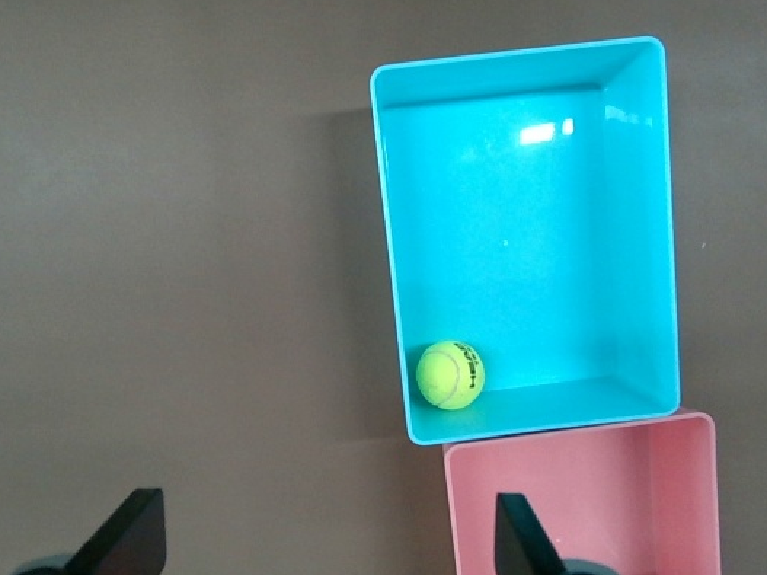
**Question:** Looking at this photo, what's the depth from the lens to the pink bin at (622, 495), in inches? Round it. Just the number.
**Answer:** 24

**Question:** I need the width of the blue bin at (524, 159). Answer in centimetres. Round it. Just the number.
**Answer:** 25

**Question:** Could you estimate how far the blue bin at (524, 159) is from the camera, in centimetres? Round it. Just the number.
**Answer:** 56

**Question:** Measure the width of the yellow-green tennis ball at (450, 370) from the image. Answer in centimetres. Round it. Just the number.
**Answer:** 6

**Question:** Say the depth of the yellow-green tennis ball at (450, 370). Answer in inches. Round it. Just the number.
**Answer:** 21

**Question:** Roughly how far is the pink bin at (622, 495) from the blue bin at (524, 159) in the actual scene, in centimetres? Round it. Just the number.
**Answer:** 37

